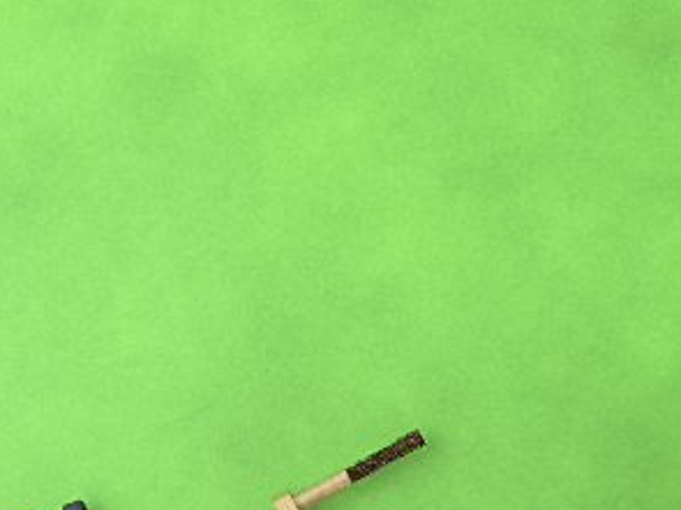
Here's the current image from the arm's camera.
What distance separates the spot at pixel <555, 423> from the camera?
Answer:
0.302 m
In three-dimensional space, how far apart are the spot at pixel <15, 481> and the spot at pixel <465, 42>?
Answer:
0.193 m
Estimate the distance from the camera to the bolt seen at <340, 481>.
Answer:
0.294 m
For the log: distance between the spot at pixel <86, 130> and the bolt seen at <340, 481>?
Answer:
0.142 m
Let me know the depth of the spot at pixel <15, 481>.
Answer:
0.310 m
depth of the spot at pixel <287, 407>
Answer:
0.310 m
